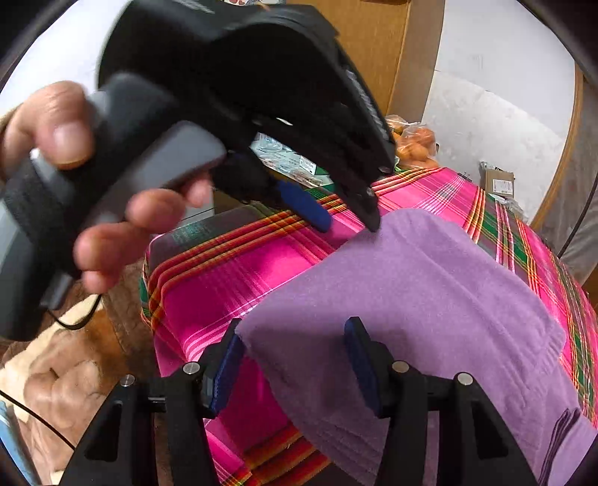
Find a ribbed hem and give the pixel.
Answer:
[549,359]

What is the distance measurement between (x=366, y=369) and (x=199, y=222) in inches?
7.20

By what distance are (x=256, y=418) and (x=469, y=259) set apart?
7.55 inches

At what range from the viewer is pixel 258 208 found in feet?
0.721

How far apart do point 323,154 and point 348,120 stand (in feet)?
0.075

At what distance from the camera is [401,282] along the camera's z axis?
14.4cm

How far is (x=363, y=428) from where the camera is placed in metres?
0.082

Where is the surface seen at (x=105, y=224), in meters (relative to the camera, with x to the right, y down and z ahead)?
(-0.056, -0.011, 0.050)

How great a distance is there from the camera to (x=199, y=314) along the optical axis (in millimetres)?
132

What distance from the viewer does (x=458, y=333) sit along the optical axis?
115 millimetres

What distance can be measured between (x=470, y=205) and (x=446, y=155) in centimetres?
116.1

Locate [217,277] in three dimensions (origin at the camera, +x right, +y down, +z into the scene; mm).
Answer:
(-56, 10, 153)

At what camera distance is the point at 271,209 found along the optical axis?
0.220 meters

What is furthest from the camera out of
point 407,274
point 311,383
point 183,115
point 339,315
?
point 407,274

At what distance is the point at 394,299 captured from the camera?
134 mm

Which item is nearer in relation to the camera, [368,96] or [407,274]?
[368,96]

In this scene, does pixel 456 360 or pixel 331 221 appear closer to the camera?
pixel 456 360

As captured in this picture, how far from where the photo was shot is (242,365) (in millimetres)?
112
